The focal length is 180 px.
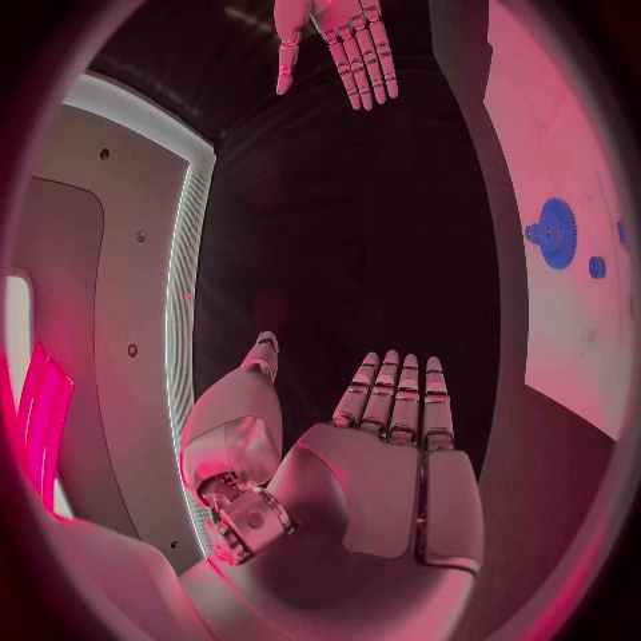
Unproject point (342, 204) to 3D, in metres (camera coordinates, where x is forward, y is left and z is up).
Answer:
(0.650, -0.074, 0.363)

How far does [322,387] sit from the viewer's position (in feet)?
2.071

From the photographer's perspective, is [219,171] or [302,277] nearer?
[302,277]

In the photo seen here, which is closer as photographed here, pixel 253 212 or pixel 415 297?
pixel 415 297

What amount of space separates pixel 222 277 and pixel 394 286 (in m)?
0.936

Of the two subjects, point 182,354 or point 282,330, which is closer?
point 282,330

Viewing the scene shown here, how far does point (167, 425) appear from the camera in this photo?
103.1 centimetres

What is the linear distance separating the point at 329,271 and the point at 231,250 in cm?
64.1

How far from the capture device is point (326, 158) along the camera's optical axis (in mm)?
685

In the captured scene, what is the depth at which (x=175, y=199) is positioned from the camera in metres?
0.963

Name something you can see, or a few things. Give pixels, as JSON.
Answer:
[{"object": "gear", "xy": [556, 231]}]

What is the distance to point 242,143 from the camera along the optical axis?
0.956 m

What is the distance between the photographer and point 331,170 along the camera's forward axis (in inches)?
26.51

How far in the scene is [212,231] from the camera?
3.464ft

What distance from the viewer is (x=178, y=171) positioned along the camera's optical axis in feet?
3.065

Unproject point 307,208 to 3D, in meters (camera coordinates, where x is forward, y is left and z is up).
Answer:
(0.720, 0.066, 0.386)

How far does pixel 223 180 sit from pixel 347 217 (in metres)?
1.002

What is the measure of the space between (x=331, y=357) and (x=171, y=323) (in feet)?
3.856
